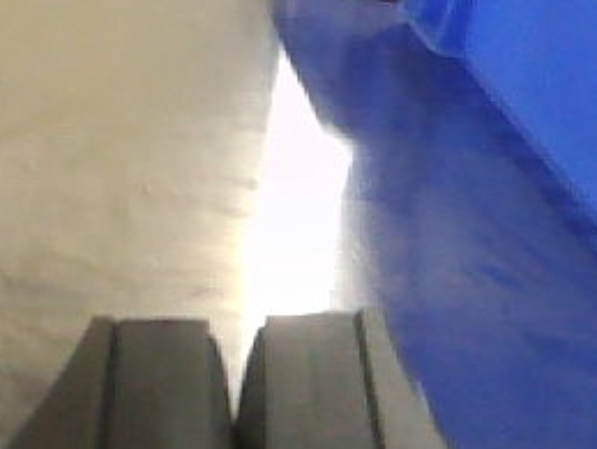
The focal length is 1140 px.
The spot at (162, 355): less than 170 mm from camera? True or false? true
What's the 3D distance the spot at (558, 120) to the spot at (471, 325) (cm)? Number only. 10
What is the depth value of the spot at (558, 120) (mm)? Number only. 360
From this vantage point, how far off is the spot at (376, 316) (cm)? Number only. 11
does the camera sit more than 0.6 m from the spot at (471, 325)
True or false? false
